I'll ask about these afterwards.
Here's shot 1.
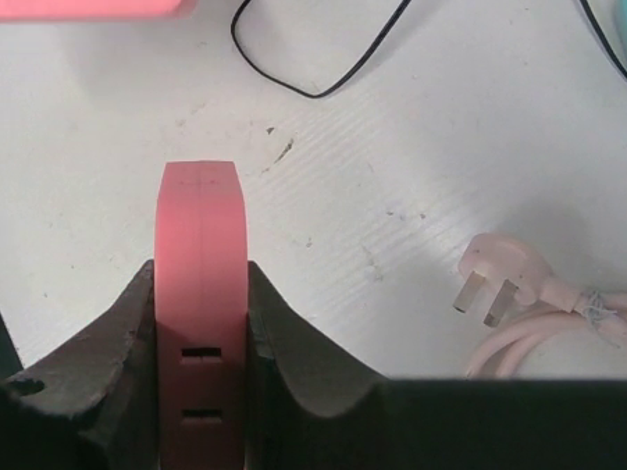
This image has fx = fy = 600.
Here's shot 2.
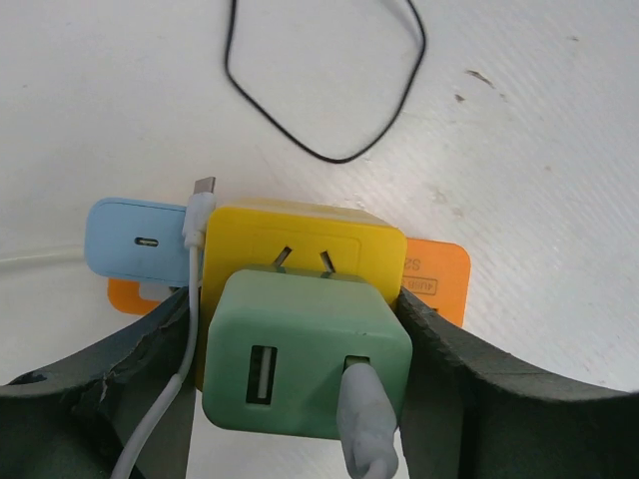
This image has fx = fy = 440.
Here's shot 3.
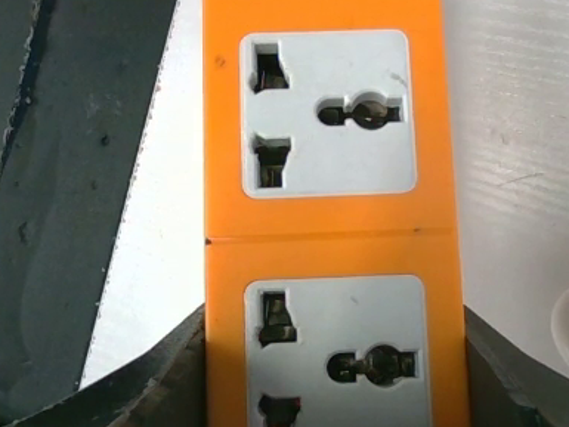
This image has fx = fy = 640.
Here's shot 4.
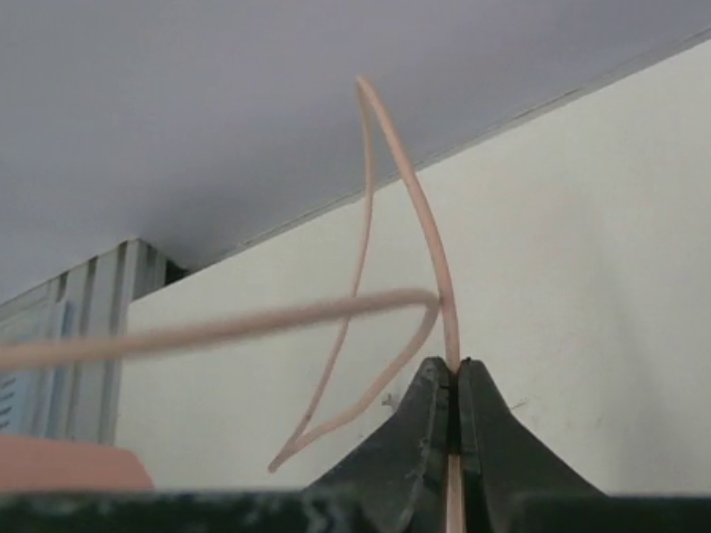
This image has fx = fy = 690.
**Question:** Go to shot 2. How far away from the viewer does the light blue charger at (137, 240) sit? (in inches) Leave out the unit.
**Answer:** 5.7

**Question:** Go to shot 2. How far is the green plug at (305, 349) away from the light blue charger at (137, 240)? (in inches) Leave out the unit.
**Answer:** 3.3

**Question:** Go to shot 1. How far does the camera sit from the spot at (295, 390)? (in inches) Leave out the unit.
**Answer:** 2.9

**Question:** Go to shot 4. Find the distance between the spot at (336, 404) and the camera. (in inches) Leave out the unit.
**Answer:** 14.1

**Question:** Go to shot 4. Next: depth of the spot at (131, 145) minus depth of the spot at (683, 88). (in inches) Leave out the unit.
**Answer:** 4.8

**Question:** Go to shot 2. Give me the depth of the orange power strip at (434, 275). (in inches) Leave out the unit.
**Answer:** 7.4

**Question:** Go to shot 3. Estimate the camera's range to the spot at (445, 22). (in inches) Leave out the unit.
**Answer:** 9.0

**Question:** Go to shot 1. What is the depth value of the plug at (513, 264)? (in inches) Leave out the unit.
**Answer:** 11.3

